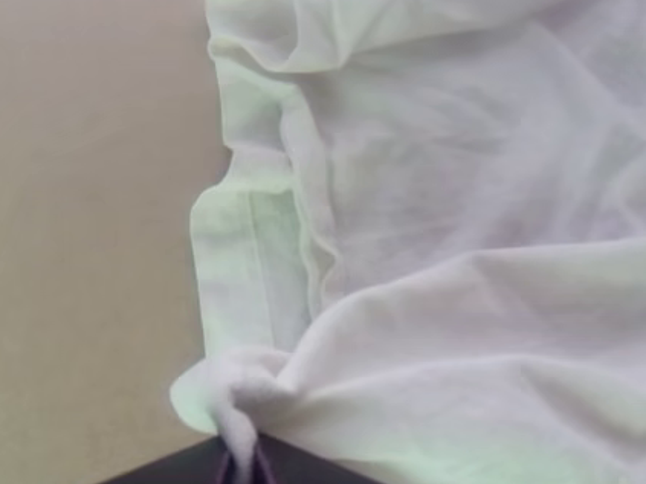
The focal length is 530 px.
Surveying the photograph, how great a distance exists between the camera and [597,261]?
8.06 inches

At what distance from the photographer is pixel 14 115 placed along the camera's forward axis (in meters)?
0.257

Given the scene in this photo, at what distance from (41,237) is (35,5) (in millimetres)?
189

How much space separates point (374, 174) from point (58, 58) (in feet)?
0.659

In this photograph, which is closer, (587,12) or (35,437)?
(35,437)

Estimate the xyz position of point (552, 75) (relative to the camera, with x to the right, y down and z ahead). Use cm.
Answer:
(12.9, -9.4, 26.4)

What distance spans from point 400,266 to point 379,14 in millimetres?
127

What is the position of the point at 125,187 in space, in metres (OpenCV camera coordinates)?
(-0.094, -0.028, 0.241)

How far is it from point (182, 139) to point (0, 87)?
0.130 meters

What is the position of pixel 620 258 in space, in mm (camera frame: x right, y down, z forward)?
(132, 3, 206)

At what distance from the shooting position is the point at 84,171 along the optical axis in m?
0.243

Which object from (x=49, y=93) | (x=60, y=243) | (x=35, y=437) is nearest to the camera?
(x=35, y=437)

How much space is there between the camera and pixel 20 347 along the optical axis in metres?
0.204

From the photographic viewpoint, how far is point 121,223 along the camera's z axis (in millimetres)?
232

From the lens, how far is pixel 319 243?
0.218 metres

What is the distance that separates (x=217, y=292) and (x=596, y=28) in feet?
0.889

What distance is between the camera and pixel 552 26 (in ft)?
0.894

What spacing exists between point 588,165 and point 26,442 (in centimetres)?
29.5

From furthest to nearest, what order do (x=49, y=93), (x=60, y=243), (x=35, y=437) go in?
(x=49, y=93) > (x=60, y=243) > (x=35, y=437)

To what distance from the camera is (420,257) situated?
0.720 feet

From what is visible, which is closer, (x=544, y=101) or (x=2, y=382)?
(x=2, y=382)

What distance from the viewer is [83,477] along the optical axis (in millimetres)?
184
